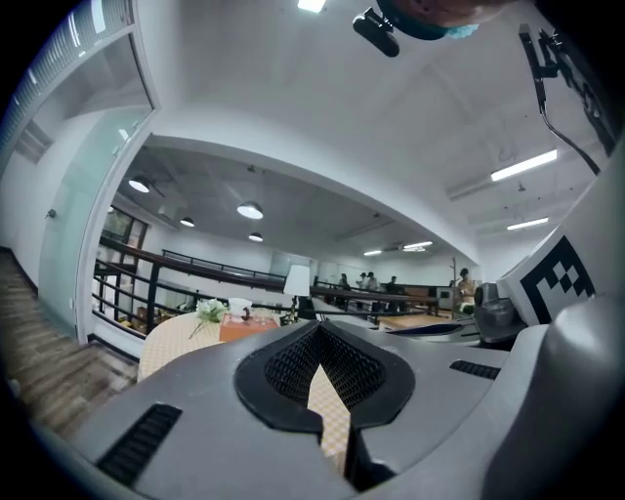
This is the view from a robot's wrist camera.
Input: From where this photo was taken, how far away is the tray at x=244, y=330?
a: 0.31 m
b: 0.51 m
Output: b
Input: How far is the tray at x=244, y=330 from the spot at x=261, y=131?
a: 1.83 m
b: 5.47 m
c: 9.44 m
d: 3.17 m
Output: a
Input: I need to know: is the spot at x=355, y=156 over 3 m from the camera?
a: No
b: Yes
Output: a
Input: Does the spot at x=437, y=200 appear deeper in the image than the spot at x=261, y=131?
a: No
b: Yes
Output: b
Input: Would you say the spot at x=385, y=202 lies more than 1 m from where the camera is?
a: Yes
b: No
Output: a
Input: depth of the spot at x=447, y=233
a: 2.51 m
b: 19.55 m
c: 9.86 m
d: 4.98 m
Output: a
